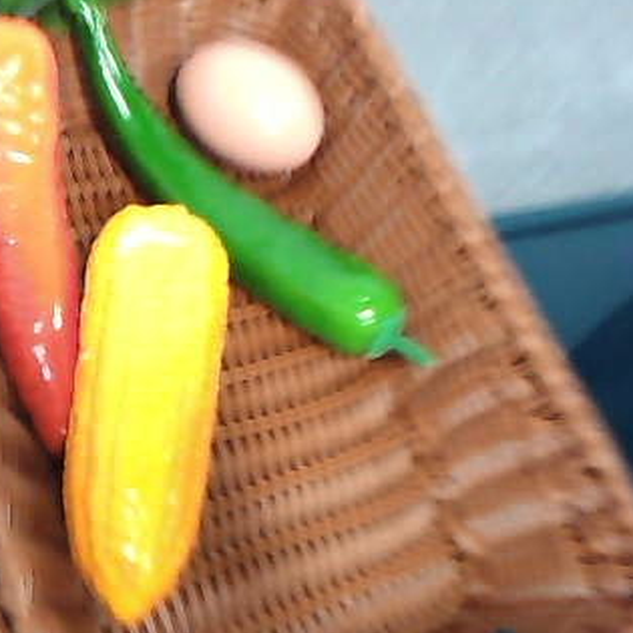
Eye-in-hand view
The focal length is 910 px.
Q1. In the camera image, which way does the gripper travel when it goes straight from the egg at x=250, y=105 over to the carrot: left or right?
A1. Left.

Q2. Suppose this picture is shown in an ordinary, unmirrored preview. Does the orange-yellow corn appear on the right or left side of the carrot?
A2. Right.

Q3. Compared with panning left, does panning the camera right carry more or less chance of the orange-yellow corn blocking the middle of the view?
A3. Less.

